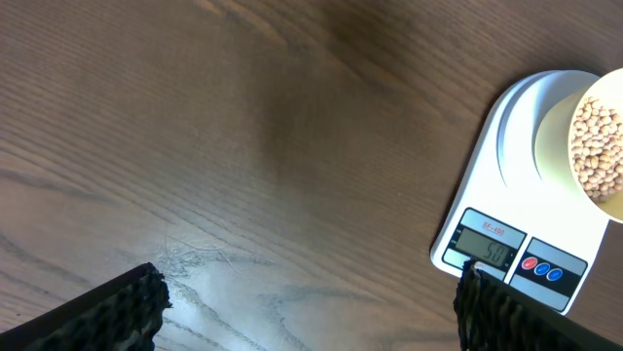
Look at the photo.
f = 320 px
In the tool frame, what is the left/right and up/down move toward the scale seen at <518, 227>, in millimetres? It's 187 millimetres right and 95 millimetres down.
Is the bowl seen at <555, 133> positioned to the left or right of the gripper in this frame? Hmm, right.
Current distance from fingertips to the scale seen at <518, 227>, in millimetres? Estimated at 267 millimetres.
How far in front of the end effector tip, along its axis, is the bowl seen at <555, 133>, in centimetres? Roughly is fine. The bowl seen at <555, 133>: 16 centimetres.
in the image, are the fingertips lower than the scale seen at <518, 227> Yes.
